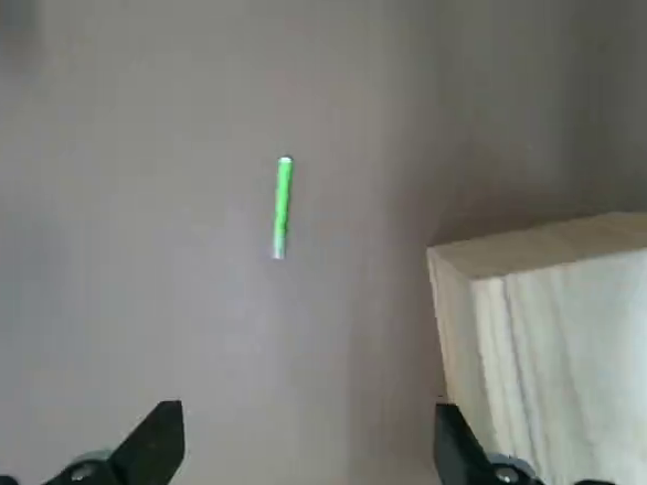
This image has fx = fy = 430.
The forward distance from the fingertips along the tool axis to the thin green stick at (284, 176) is 42.1 centimeters.
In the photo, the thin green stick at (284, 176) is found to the left of the gripper.
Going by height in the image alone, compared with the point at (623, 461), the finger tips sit higher.
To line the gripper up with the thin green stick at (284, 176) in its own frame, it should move 6.4 centimeters left and 12.1 centimeters up.
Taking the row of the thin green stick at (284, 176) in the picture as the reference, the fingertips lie below it.
